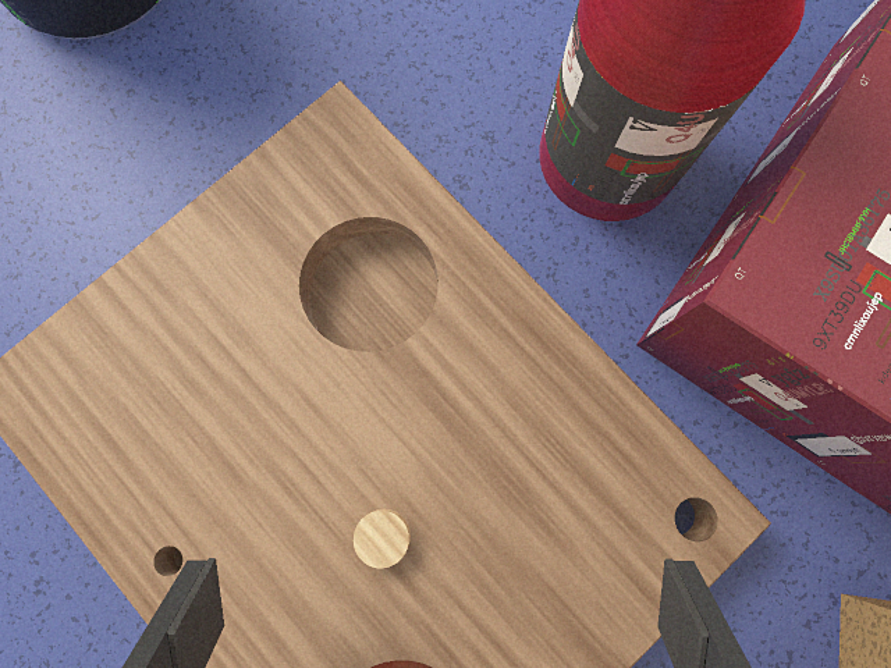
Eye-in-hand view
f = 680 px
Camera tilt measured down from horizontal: 79°
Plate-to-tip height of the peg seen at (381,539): 7 mm
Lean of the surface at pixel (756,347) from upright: 0°
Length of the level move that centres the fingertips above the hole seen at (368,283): 81 mm
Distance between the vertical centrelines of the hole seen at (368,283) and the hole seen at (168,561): 95 mm
